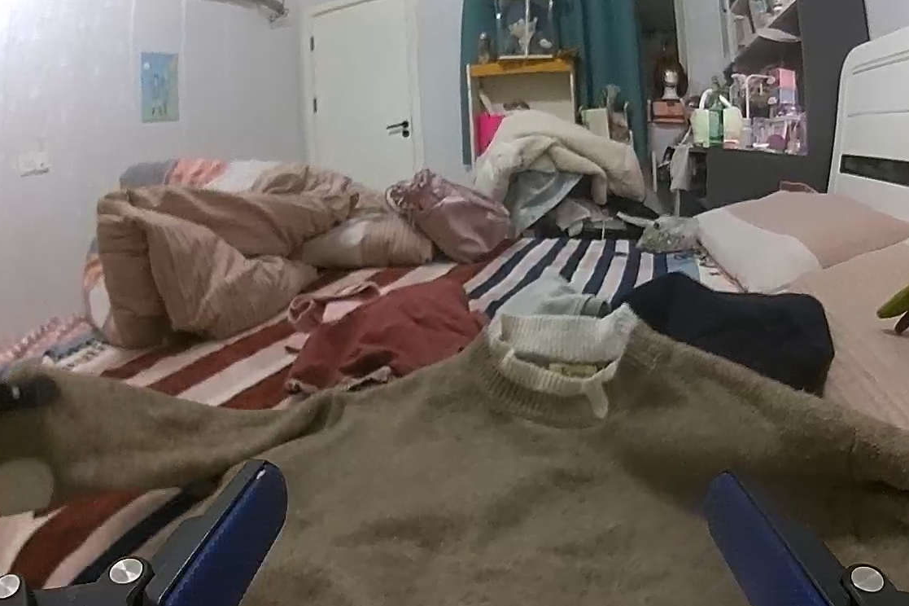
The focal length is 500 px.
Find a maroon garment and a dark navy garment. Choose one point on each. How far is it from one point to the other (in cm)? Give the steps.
Maroon garment: pixel (389, 331), depth ≈ 58.7 cm
Dark navy garment: pixel (740, 326), depth ≈ 45.3 cm
Difference in the image plane ≈ 36.8 cm
Depth difference = 58.7 - 45.3 = 13.4 cm
Distance = sqrt(difference in the image plane^2 + depth difference^2) = sqrt(36.8^2 + 13.4^2) = 39.2 cm
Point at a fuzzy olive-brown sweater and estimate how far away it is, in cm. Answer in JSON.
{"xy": [473, 520], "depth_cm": 35.2}
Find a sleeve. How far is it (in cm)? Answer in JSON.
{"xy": [176, 430], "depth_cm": 39.0}
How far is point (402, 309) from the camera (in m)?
0.621
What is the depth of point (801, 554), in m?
0.074
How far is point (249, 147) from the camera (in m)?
2.955
